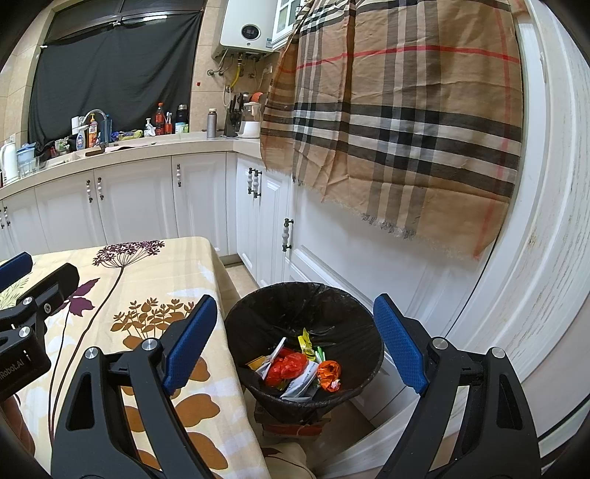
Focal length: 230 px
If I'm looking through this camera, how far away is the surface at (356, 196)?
0.404 m
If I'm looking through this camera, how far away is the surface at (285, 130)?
0.582 m
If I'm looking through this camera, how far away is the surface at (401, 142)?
0.300 m
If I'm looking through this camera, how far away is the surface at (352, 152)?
0.390 m
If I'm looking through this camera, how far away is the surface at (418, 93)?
0.248 m
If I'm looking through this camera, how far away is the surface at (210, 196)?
1.148 m
